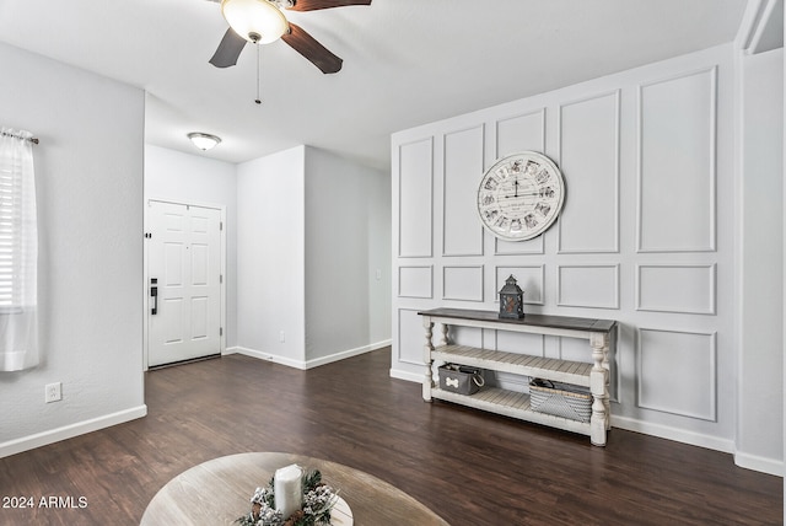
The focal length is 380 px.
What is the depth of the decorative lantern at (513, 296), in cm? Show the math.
Endpoints: (511, 274), (510, 319)
Actual size ~ 36.7 cm
Apparent size = sqrt((511 - 510)**2 + (319 - 274)**2) = 45 px
Distance from the camera = focal length * actual size / apparent size = 380 * 36.7 / 45 = 309.9 cm
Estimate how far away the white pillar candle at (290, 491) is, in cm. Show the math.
Endpoints: (288, 465), (288, 517)
Actual size ~ 15.5 cm
Apparent size = 517 - 465 = 52 px
Distance from the camera = focal length * actual size / apparent size = 380 * 15.5 / 52 = 113.3 cm
